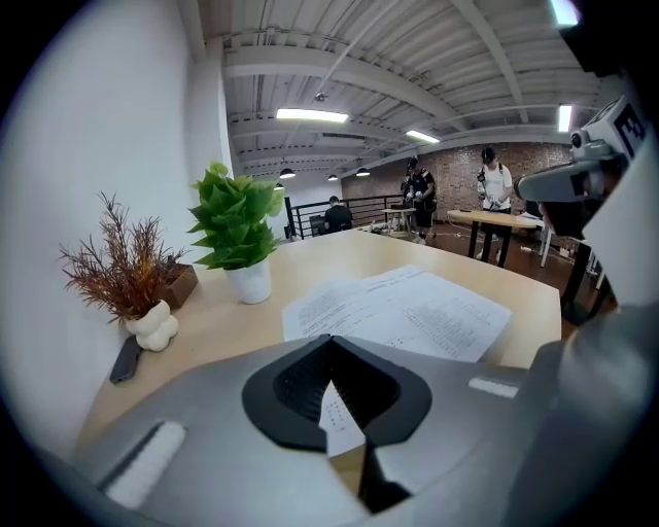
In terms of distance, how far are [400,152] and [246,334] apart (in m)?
6.555

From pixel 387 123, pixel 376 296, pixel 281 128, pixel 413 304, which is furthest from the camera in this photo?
pixel 387 123

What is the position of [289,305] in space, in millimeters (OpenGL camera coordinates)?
(-84, -96, -323)

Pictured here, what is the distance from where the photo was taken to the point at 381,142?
13.447 ft

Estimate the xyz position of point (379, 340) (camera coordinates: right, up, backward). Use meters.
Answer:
(0.072, -0.112, -0.200)

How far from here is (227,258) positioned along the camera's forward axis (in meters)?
0.274

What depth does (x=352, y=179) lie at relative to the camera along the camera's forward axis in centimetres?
564.6

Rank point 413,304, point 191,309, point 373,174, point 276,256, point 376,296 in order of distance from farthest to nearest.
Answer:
point 373,174
point 276,256
point 191,309
point 376,296
point 413,304

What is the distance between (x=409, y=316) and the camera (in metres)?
0.225

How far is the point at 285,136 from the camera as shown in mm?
3432

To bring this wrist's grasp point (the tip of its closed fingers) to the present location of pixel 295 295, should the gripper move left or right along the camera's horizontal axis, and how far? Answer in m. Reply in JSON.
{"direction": "left", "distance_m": 0.087}

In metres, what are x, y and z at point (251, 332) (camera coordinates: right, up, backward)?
(-0.141, -0.132, -0.252)

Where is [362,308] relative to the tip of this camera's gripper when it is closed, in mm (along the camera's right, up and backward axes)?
(54, -33, -162)

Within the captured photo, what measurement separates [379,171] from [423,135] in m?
2.614

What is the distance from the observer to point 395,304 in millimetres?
259

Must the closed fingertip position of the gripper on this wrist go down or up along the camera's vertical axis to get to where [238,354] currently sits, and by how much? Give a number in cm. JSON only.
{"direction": "down", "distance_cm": 9.8}

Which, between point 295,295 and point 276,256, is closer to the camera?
point 295,295

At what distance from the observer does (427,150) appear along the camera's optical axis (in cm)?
387.7

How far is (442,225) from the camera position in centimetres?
405.3

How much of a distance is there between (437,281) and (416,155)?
608.3cm

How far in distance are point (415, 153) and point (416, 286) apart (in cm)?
613.3

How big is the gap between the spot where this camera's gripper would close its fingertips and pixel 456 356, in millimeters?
167

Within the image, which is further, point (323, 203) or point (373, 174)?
point (373, 174)

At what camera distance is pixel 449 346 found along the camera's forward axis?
0.158 metres

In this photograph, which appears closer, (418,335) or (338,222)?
(418,335)

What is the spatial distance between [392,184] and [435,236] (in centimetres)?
291.1

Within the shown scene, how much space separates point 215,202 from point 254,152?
5307mm
